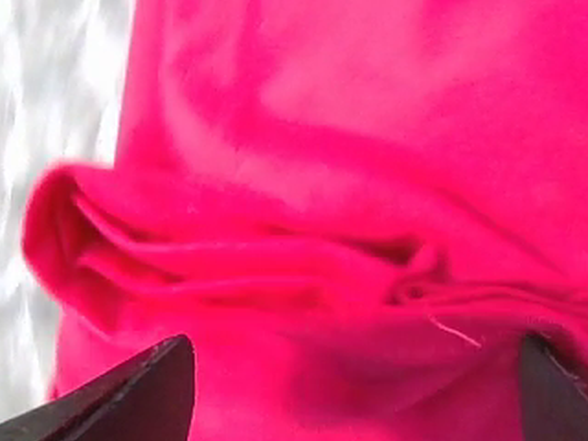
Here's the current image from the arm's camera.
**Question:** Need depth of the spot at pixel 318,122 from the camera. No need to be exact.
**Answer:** The depth is 159 mm.

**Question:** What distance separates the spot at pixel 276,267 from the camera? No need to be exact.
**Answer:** I'd say 161 mm.

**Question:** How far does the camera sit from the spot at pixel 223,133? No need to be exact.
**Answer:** Looks like 172 mm.

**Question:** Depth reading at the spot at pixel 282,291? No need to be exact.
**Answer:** The camera is 161 mm from the spot at pixel 282,291.

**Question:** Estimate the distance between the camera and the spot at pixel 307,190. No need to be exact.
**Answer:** It's about 158 mm away.

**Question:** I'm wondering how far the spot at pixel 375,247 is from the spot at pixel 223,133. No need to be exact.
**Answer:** Roughly 47 mm.

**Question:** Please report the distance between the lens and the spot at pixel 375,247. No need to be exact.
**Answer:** 152 mm from the camera.

